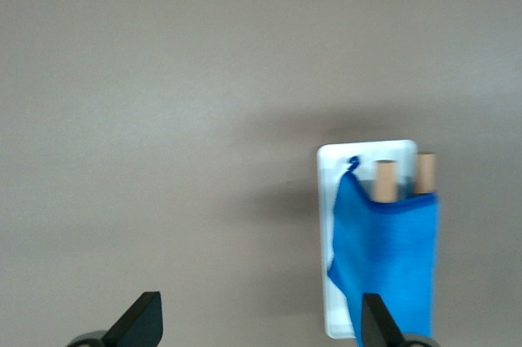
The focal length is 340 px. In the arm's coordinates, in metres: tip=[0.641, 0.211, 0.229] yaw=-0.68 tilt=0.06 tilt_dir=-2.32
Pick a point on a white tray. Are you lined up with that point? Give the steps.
White tray: pixel (334, 156)
Going straight down, the gripper lands at: (275, 209)
Gap right in the image ≈ 0.068 m
Gap up in the image ≈ 0.060 m
Image right, in the arm's axes = (cos(yaw), sin(yaw)) = (cos(-0.68), sin(-0.68)) = (0.778, -0.629)
Image up, in the arm's axes = (-sin(yaw), cos(yaw)) = (0.629, 0.778)
Move = gap right × image right + gap up × image up = 0.068 × (0.778, -0.629) + 0.060 × (0.629, 0.778) = (0.091, 0.004) m
New position = tip + move = (0.641, 0.211) + (0.091, 0.004) = (0.732, 0.215) m
Distance to move = √(0.091² + 0.004²) = 0.091 m
Lined up (within 0.02 m)? 0.091 ≥ 0.02, so no
